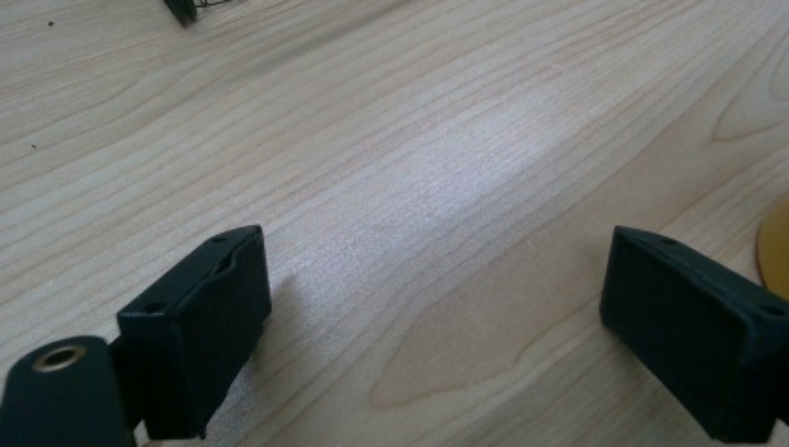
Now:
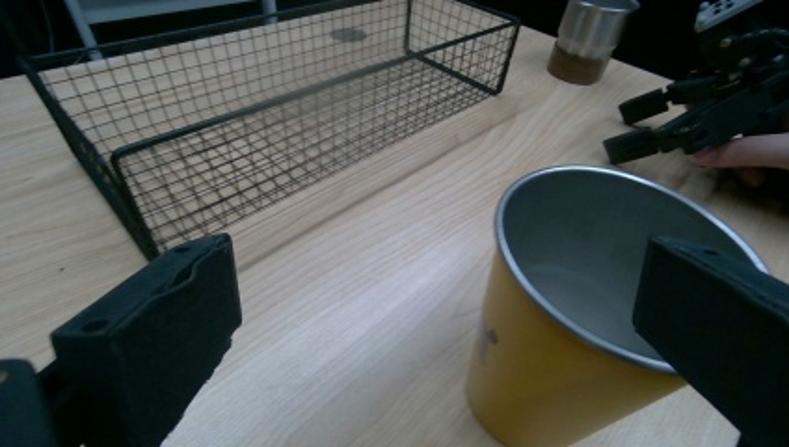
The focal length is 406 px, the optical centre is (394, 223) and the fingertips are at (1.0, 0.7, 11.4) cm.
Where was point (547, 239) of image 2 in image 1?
out of view
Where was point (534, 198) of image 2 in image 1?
out of view
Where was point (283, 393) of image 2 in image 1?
[405, 241]
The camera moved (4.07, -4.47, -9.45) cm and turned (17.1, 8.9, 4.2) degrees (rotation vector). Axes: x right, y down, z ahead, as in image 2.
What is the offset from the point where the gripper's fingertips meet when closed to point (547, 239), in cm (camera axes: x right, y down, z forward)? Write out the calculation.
Same point in image 1: out of view, so can't triangulate
Depth: about 17.8 cm
Right of the camera = (x - centre x) * depth / focal length = (547 - 394) * 17.8 / 406 = 6.7 cm
Down from the camera = (y - centre y) * depth / focal length = (239 - 223) * 17.8 / 406 = 0.7 cm
From the fingertips = (right, down, depth) - fingertips = (6.7, 0.7, 17.8) - (1.0, 0.7, 11.4) = (5.7, 0.0, 6.4) cm
Between the fingers? no
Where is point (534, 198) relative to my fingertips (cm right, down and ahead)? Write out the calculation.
Same point in image 1: out of view, so can't triangulate
Depth: about 16.1 cm
Right of the camera = (x - centre x) * depth / focal length = (534 - 394) * 16.1 / 406 = 5.6 cm
Down from the camera = (y - centre y) * depth / focal length = (198 - 223) * 16.1 / 406 = -1.0 cm
From the fingertips = (right, down, depth) - fingertips = (5.6, -1.0, 16.1) - (1.0, 0.7, 11.4) = (4.6, -1.7, 4.7) cm
Between the fingers? no
